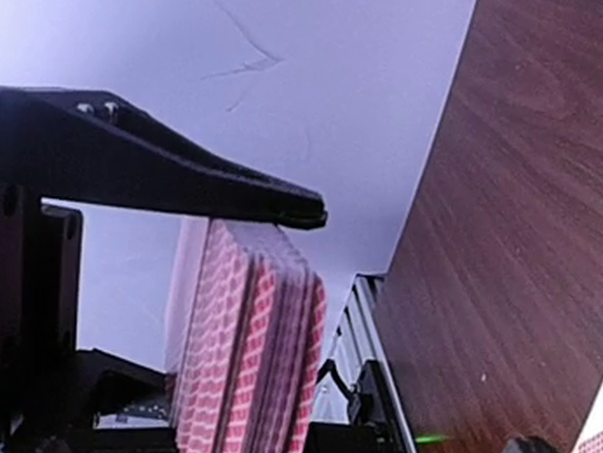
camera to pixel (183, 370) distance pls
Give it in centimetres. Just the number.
14.8
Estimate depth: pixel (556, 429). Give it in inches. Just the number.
10.9
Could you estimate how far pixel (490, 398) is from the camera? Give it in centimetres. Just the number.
34.3
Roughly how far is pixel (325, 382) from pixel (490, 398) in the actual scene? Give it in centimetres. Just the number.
32.9
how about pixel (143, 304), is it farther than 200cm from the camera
No
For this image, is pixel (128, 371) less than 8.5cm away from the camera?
No
